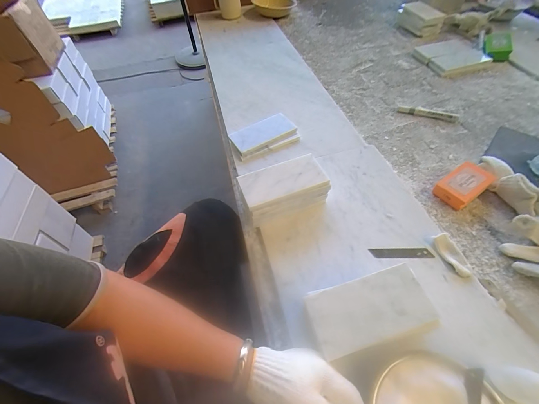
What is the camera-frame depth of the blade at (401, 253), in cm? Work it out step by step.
Edges: (371, 253), (432, 252)
True size across the view: about 10.4 cm
Apparent size = sqrt((432 - 371)^2 + (253 - 252)^2) = 61 px
Focal length: about 260 px
Depth = focal length * true size / apparent size = 260 * 10.4 / 61 = 44.3 cm
